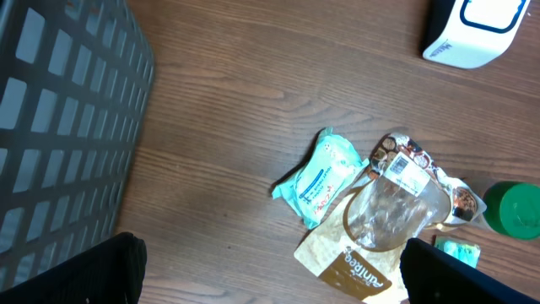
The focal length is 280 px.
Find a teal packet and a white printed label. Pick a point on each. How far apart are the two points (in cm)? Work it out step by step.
Teal packet: at (312, 187), depth: about 35.3 cm
White printed label: at (403, 172), depth: about 35.4 cm
Offset in the image plane: about 12.0 cm
Depth offset = 35.4 - 35.3 = 0.1 cm
Total distance = sqrt(offset in the image plane^2 + depth offset^2) = sqrt(12.0^2 + 0.1^2) = 12.0 cm
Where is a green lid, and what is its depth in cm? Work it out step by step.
Position in the image: (512, 198)
Opposite edges: (512, 182), (512, 236)
Apparent size = 236 - 182 = 54 px
Real size: about 6.2 cm
Distance from the camera = focal length * real size / apparent size = 280 * 6.2 / 54 = 32.1 cm
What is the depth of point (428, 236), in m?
0.392
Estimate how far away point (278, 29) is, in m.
0.388
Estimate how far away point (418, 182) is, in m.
0.346
